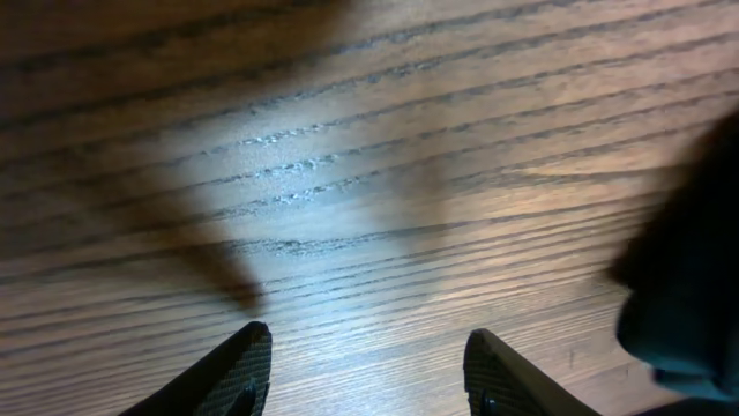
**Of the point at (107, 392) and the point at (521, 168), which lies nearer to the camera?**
The point at (521, 168)

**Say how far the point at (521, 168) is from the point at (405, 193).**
Approximately 0.027 m

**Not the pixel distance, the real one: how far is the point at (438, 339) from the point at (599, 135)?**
Approximately 0.086 m

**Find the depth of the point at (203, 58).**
Approximately 0.052 m

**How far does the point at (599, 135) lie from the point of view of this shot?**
Approximately 0.082 m

